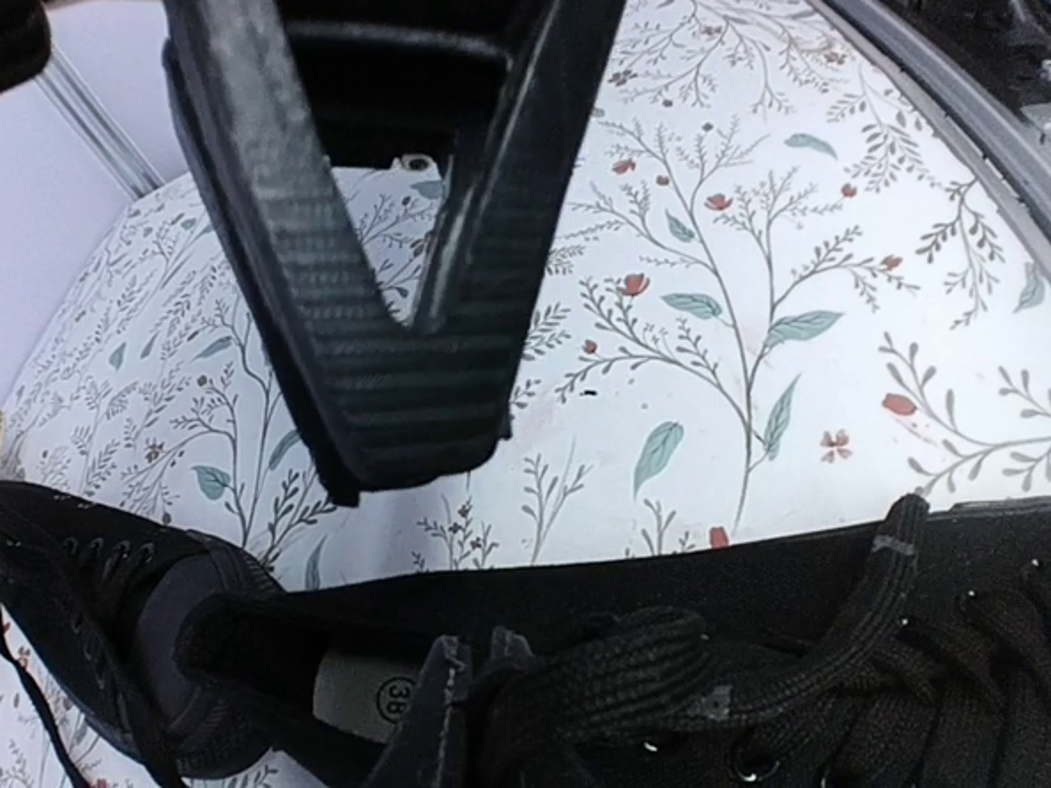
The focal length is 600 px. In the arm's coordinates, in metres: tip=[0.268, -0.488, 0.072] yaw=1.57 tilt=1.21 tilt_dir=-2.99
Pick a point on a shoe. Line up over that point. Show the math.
Shoe: pixel (98, 583)
Spot straight below the gripper: (577, 707)
Gap right in the picture ≈ -0.152 m
Gap up in the picture ≈ 0.031 m
Picture right, in the arm's axes = (cos(yaw), sin(yaw)) = (cos(1.57), sin(1.57)) = (0.001, 1.000)
Picture up, in the arm's axes = (-sin(yaw), cos(yaw)) = (-1.000, 0.001)
Move = gap right × picture right + gap up × picture up = -0.152 × (0.001, 1.000) + 0.031 × (-1.000, 0.001) = (-0.031, -0.152) m
Target = tip + move = (0.268, -0.488) + (-0.031, -0.152) = (0.237, -0.640) m
Length of the move = √((-0.031)² + (-0.152)²) = 0.155 m
Already lined up (within 0.02 m)? 0.155 ≥ 0.02, so no
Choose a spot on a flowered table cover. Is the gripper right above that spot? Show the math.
Flowered table cover: pixel (790, 332)
Spot straight below the gripper: (577, 707)
Gap right in the picture ≈ 0.085 m
Gap up in the picture ≈ 0.105 m
Picture right, in the arm's axes = (cos(yaw), sin(yaw)) = (cos(1.57), sin(1.57)) = (0.001, 1.000)
Picture up, in the arm's axes = (-sin(yaw), cos(yaw)) = (-1.000, 0.001)
Move = gap right × picture right + gap up × picture up = 0.085 × (0.001, 1.000) + 0.105 × (-1.000, 0.001) = (-0.105, 0.085) m
Target = tip + move = (0.268, -0.488) + (-0.105, 0.085) = (0.163, -0.403) m
Length of the move = √((-0.105)² + 0.085²) = 0.135 m
Lined up (within 0.02 m)? 0.135 ≥ 0.02, so no
